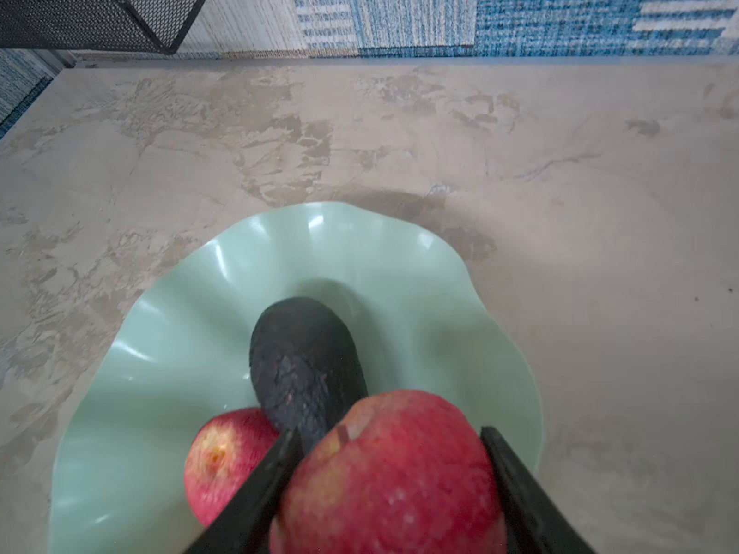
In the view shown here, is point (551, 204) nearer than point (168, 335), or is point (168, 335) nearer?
point (168, 335)

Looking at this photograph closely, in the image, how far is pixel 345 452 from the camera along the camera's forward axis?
7.2 centimetres

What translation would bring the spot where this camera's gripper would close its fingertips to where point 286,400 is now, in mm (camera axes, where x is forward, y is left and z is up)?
(63, 46, -7)

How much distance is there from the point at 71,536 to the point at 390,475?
0.184 metres

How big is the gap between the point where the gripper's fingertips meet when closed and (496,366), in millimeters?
70

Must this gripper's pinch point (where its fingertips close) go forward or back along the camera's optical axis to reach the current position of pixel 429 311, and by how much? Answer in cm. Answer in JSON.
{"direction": "forward", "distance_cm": 8.0}

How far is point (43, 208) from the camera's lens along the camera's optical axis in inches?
14.26

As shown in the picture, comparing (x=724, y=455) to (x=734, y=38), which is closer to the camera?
(x=724, y=455)

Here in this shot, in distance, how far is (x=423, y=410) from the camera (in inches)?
3.11

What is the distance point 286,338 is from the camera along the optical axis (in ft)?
0.543

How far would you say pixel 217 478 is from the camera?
156mm

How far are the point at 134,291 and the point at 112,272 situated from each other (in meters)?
0.036

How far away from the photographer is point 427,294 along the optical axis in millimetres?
174

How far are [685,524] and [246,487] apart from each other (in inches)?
8.11

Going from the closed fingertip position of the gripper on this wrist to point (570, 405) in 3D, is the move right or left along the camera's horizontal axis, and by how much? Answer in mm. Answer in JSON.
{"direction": "right", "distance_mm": 110}

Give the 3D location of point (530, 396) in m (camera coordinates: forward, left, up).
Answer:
(0.129, -0.069, -0.048)

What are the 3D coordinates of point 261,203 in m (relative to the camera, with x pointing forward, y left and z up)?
(0.290, 0.097, 0.062)

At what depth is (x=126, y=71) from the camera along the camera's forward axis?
1.463 feet

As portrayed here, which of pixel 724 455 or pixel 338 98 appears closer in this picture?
pixel 724 455

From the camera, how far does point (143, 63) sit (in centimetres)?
44.5

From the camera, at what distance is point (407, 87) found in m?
0.306

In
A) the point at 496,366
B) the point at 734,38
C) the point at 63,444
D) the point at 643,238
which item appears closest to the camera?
the point at 496,366

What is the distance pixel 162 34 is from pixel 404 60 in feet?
0.719

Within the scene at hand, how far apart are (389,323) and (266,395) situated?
81mm

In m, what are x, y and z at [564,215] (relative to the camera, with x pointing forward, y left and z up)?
(0.216, -0.141, 0.041)

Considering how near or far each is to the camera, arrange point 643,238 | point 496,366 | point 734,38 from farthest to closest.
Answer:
point 734,38 → point 643,238 → point 496,366

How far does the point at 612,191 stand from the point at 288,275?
0.237m
